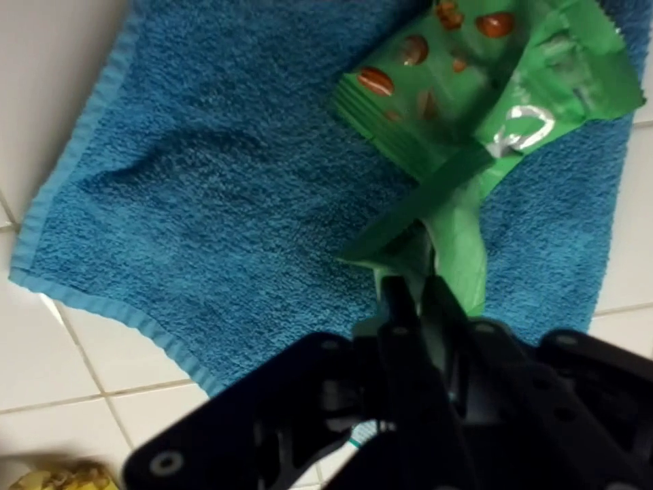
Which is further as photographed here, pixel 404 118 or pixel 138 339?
pixel 138 339

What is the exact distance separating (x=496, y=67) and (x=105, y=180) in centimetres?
16.5

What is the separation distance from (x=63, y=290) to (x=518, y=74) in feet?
0.733

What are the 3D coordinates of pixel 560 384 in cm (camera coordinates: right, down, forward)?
(4.6, 2.7, 9.8)

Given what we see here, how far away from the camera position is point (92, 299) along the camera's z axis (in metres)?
0.244

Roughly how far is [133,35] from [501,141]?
0.148m

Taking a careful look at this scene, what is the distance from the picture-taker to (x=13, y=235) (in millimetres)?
237

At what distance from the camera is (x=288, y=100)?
0.200 m

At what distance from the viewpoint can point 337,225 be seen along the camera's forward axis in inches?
8.72

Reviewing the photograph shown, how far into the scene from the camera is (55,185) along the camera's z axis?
212 millimetres

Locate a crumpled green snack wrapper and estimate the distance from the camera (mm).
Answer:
(462,237), 187 mm

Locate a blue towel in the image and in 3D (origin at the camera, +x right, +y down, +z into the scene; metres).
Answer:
(213, 205), at (-0.048, -0.017, 0.212)

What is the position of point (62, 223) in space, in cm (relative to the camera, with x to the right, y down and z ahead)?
(-11.8, -1.0, 22.4)

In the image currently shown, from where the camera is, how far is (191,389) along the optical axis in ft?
0.968

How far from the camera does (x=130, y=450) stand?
1.036 feet

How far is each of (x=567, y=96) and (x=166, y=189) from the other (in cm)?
16.5

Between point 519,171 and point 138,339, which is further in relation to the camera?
point 138,339

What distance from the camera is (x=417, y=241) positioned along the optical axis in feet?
0.590
